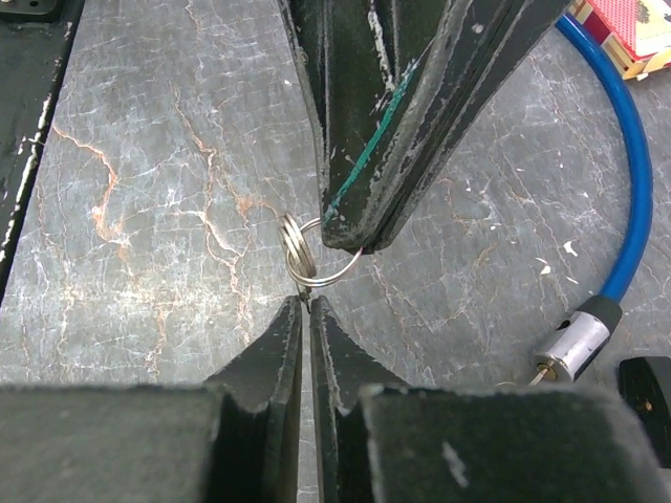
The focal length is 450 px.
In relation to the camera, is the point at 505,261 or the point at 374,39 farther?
the point at 505,261

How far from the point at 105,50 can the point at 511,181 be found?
30.9 centimetres

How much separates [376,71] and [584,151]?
29.7 cm

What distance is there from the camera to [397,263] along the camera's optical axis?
287mm

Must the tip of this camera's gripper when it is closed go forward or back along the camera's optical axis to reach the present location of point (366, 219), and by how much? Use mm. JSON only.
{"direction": "back", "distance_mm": 49}

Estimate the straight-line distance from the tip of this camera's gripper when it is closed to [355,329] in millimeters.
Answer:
124

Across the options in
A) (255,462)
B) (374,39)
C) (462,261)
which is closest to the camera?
(255,462)

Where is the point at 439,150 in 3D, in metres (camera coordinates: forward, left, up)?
(0.098, -0.022, 0.022)

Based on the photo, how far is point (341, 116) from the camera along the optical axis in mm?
107

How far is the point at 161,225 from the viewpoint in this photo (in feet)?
0.912

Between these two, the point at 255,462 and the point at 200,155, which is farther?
the point at 200,155

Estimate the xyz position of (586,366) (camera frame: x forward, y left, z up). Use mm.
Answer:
(255, -137, -63)

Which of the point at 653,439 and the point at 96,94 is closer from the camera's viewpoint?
the point at 653,439

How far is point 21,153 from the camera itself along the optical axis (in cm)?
28.5

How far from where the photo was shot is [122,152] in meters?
0.295

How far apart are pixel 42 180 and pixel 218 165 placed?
113 millimetres

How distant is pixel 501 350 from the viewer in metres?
0.273

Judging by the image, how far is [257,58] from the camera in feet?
1.112

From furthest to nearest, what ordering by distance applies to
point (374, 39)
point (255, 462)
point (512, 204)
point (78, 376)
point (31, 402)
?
point (512, 204)
point (78, 376)
point (374, 39)
point (255, 462)
point (31, 402)

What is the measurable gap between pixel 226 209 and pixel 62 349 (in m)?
0.124

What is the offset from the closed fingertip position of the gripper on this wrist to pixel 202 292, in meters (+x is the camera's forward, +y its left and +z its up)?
(0.116, 0.069, -0.007)

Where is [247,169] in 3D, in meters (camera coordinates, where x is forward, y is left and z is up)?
(0.301, 0.059, 0.055)

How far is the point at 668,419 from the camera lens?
0.241 m

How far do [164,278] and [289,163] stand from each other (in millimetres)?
111

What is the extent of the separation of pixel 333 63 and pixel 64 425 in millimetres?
99

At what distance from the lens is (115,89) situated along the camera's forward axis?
0.314 metres

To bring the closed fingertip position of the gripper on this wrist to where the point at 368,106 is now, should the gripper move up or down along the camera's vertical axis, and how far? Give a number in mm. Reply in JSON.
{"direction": "up", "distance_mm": 50}
